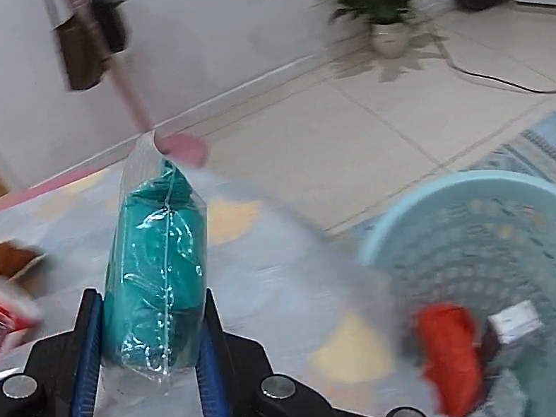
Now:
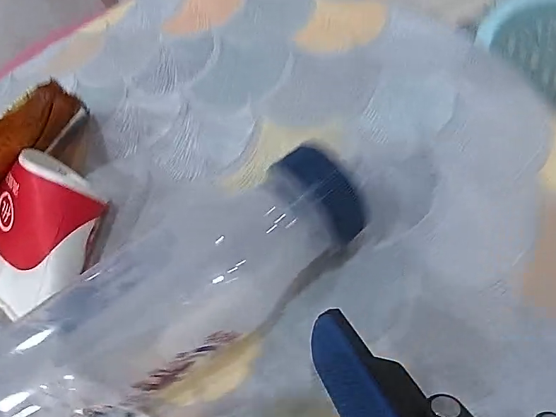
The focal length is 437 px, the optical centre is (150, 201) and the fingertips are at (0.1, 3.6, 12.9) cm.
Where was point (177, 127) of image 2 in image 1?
[94, 281]
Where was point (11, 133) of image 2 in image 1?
out of view
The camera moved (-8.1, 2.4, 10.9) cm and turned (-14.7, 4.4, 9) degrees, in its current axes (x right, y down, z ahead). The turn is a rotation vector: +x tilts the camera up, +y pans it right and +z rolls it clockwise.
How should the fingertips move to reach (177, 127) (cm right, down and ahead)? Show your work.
In image 1: (94, 281)
Lens distortion: small
Corrected for the turn = (94, 281) rotated by (14.7, -4.4, -9) degrees = (65, 179)
Shift in x = 65 - 177 = -112 px
Pixels from centre = 65 - 150 = -85 px
Depth = (focal length * move right - pixels from centre * move ahead) / shift = (437 * (-8.1) - (-85) * 10.9) / (-112) = (-3539.7 - (-926.5)) / (-112) = -2613.2 / (-112) = 23.3 cm
Right of the camera = (x - centre x) * depth / focal length = (177 - 150) * 23.3 / 437 = 1.4 cm
Down from the camera = (y - centre y) * depth / focal length = (127 - 201) * 23.3 / 437 = -3.9 cm
From the fingertips = (right, down, depth) - fingertips = (1.4, -3.9, 23.3) - (0.1, 3.6, 12.9) = (1.3, -7.5, 10.4) cm
Between the fingers? no
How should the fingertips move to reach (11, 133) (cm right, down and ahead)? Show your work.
In image 1: out of view, so can't triangulate
Estimated depth ~ 20.0 cm
Right of the camera ~ -6.6 cm
Down from the camera ~ -3.2 cm
From the fingertips = (right, down, depth) - fingertips = (-6.6, -3.2, 20.0) - (0.1, 3.6, 12.9) = (-6.7, -6.8, 7.1) cm
Between the fingers? no
